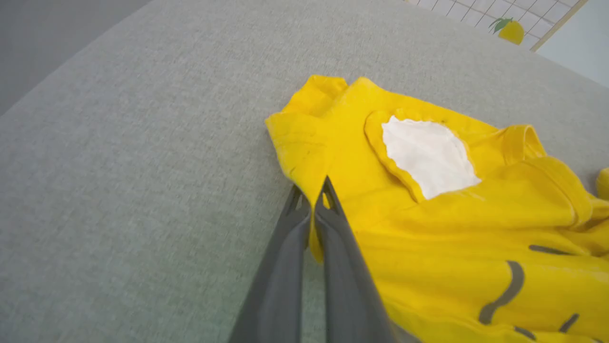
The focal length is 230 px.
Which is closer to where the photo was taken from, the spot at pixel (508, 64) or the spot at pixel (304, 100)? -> the spot at pixel (304, 100)
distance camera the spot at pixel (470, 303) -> 0.117 meters
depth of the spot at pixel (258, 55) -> 0.205 meters
